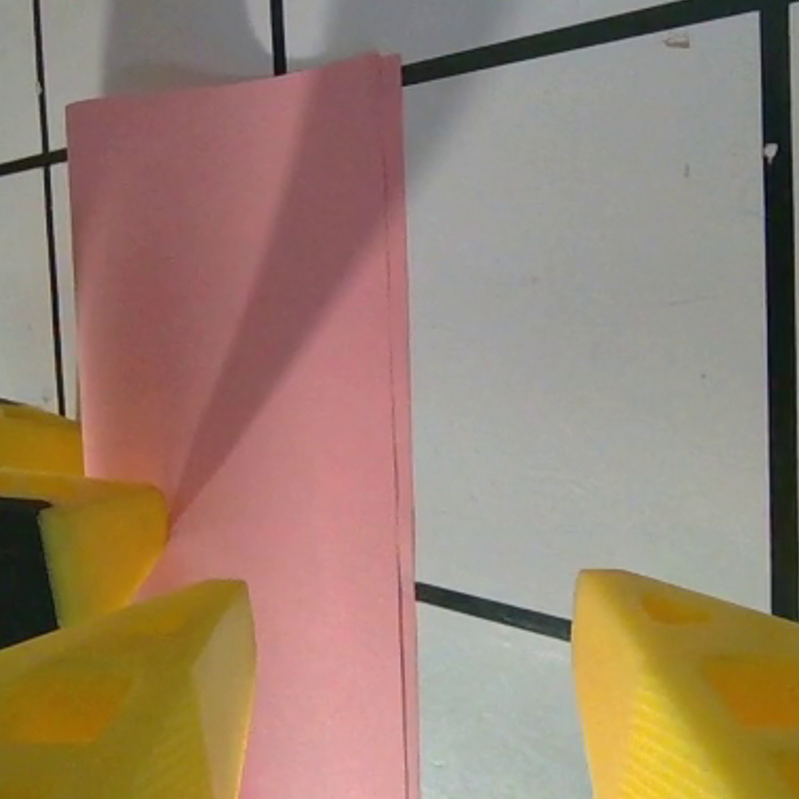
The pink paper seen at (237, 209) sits 118 mm from the gripper's fingertips.
